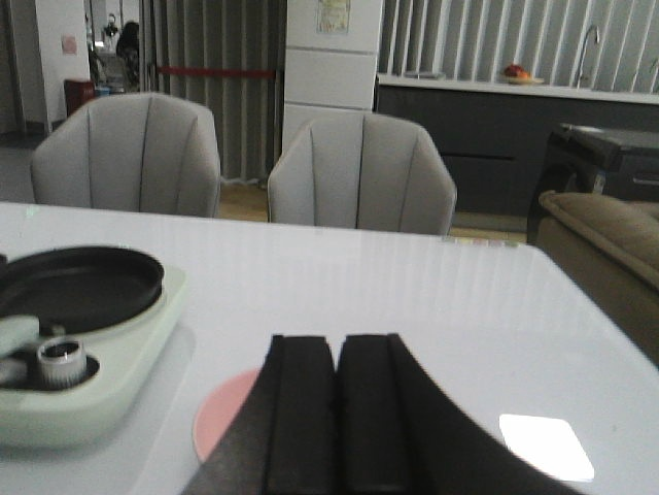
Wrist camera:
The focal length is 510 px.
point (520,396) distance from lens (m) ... 0.498
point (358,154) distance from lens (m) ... 1.378
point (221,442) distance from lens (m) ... 0.080
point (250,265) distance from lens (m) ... 0.755
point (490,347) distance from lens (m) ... 0.581
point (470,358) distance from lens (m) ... 0.557
